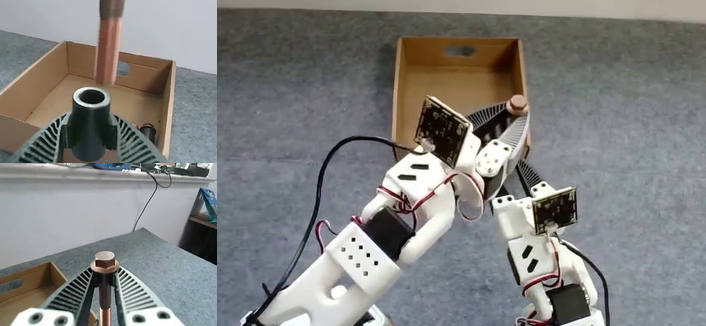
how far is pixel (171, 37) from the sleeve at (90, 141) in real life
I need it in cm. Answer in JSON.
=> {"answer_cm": 36.4}
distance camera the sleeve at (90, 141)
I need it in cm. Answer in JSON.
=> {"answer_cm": 11.4}
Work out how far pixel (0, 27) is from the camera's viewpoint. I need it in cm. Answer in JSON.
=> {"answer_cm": 57.2}
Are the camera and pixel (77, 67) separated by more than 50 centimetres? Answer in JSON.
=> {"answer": false}
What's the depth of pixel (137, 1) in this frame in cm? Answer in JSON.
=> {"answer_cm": 42.2}
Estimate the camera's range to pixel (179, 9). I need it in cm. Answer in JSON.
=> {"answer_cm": 40.4}
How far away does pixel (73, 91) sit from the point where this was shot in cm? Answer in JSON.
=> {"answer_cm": 35.5}
